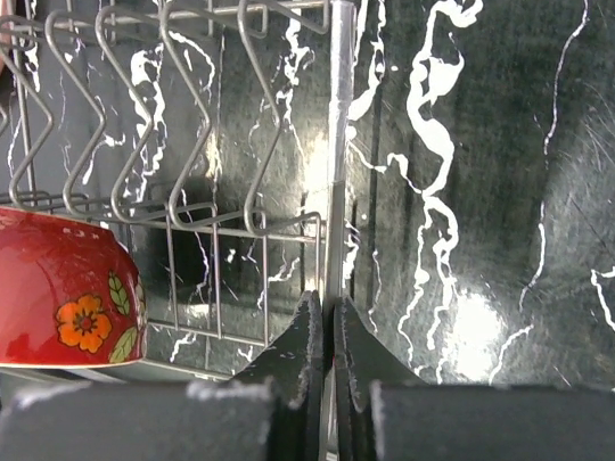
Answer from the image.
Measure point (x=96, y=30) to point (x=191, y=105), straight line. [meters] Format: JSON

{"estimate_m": 0.074}

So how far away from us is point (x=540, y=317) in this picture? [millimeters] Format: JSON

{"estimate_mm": 209}

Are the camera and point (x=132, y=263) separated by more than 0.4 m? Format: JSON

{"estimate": false}

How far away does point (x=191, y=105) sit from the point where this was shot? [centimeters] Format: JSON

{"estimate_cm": 26.4}

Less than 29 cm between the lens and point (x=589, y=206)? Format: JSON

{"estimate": true}

